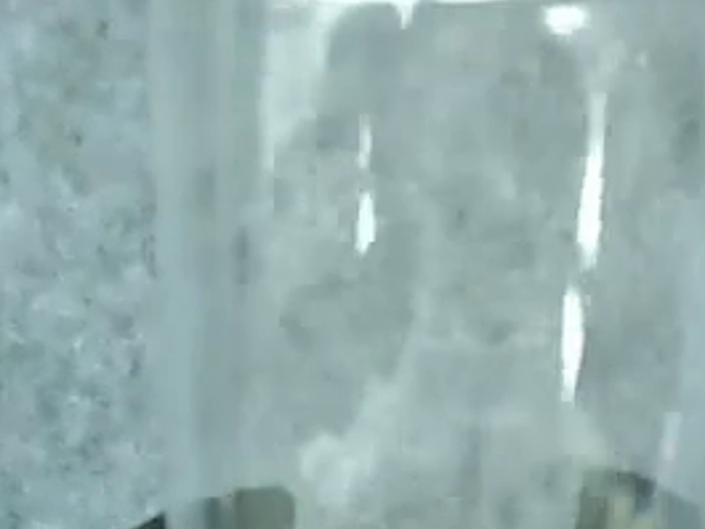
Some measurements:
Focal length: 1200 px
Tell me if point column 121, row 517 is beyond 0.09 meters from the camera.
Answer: Yes
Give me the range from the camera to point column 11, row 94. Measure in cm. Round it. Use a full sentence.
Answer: Point column 11, row 94 has a depth from the camera of 16 centimeters.
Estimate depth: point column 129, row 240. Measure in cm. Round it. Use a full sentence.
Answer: From where the picture was taken, point column 129, row 240 is about 16 centimeters away.
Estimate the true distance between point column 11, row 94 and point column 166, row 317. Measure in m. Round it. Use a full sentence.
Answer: A straight line from point column 11, row 94 to point column 166, row 317 would be 0.03 meters long.
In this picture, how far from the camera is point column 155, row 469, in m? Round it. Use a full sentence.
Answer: Point column 155, row 469 lies at roughly 0.17 meters from the camera.
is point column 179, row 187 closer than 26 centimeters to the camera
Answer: Yes
